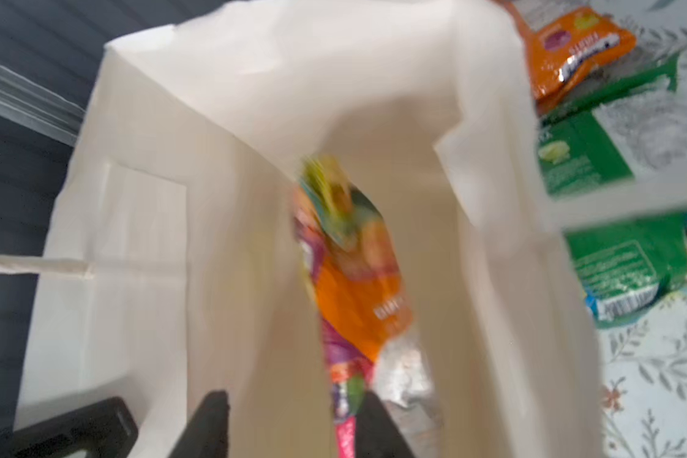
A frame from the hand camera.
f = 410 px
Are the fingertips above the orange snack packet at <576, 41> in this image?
No.
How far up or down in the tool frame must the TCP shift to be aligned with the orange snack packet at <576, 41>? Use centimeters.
Move the gripper 3.5 cm up.
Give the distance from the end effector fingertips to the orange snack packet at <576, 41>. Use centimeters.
About 33.4 cm straight-line.
